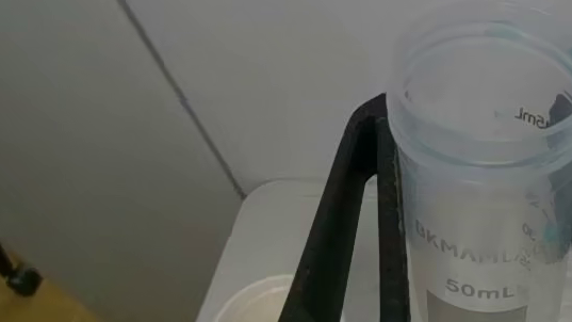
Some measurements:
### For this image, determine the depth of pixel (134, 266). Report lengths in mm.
About 895 mm.

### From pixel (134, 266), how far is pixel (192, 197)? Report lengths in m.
About 0.258 m.

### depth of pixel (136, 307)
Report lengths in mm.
About 1036 mm.

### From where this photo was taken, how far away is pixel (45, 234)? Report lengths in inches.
About 35.4 in.

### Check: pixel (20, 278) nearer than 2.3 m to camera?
Yes.

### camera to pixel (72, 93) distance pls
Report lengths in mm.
About 588 mm.

